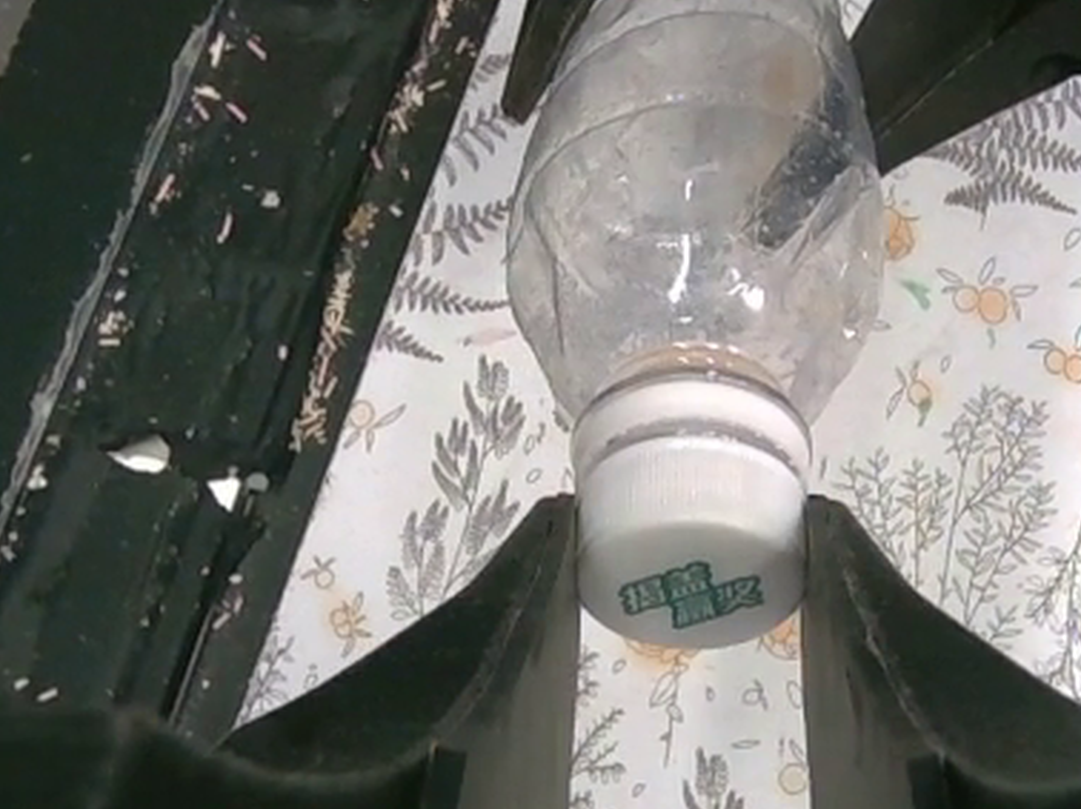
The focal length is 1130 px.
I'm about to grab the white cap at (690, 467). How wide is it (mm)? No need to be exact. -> Approx. 27 millimetres.
